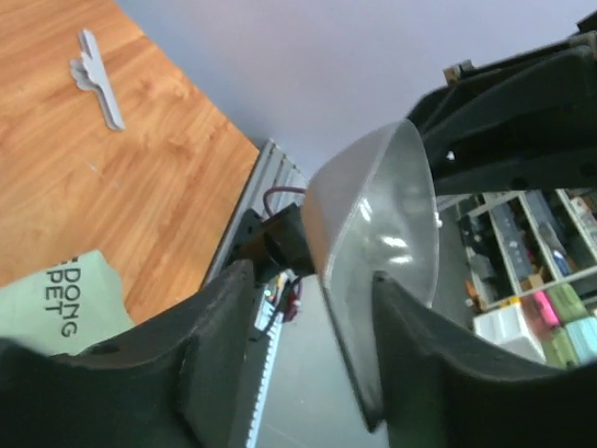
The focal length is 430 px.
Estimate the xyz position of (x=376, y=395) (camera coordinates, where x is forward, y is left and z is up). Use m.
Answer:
(0.105, -0.019, -0.042)

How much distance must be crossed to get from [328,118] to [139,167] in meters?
0.368

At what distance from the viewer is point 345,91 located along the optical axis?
73.5 centimetres

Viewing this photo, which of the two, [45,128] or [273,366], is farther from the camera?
[273,366]

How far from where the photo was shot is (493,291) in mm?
4022

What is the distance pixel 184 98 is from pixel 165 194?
8.06 inches

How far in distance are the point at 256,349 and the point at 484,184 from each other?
0.391m

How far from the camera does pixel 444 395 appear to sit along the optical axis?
5.2 cm

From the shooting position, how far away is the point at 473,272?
4139mm

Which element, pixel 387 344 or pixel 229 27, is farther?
pixel 229 27

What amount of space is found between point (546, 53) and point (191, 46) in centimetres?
63.4

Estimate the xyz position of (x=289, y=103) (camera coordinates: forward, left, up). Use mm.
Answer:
(766, 15, 216)

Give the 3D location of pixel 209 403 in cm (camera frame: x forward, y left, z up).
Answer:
(7.7, 1.6, -3.2)

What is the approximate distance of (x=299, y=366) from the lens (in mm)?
591

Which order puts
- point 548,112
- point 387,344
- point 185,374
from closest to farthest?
point 185,374
point 387,344
point 548,112

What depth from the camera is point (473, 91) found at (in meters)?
0.227

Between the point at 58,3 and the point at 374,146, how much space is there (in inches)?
22.81

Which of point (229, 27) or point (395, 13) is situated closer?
point (395, 13)

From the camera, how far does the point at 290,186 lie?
2.638ft

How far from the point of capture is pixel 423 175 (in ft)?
0.577

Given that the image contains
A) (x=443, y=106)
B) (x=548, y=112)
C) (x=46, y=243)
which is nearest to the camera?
(x=548, y=112)

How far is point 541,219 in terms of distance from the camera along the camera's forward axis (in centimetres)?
403.1

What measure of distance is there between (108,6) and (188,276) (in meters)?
0.431
